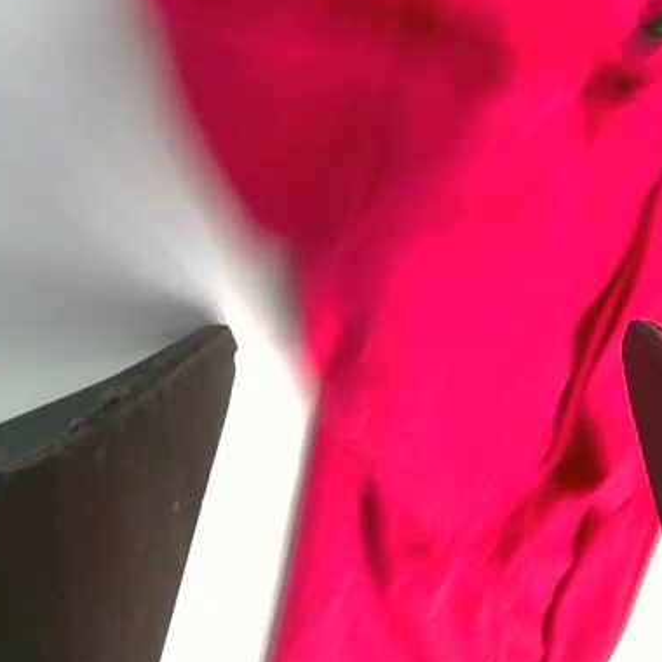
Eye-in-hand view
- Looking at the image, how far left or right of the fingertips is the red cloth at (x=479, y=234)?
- Right by 1.5 cm
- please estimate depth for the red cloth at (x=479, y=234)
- About 18.2 cm
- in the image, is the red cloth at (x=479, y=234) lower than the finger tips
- No
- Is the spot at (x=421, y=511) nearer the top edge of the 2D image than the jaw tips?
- No
